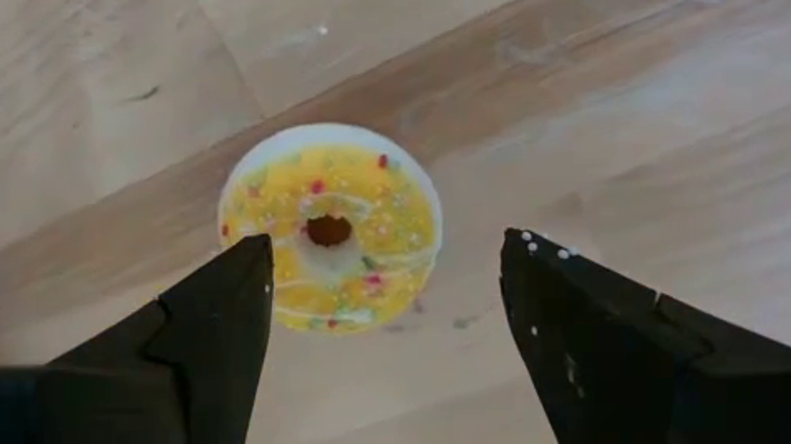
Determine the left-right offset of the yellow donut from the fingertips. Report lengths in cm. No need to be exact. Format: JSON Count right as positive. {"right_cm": -1}
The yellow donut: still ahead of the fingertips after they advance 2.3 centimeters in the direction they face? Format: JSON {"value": false}
